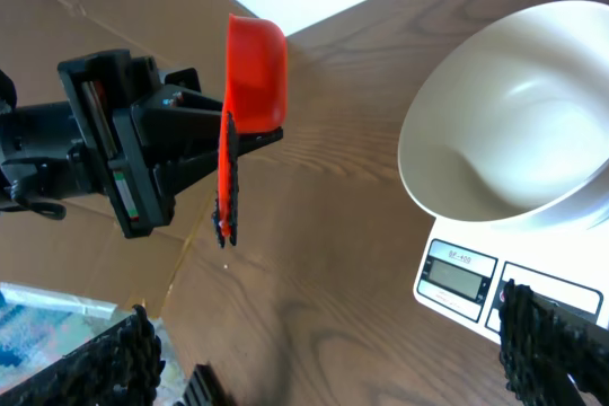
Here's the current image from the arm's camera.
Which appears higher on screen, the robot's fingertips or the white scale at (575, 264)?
The white scale at (575, 264)
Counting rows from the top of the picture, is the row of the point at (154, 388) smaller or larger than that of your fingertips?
Larger
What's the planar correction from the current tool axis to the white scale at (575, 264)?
0.179 meters to the right; 0.073 meters down
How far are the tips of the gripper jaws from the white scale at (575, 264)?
Approx. 0.238 meters
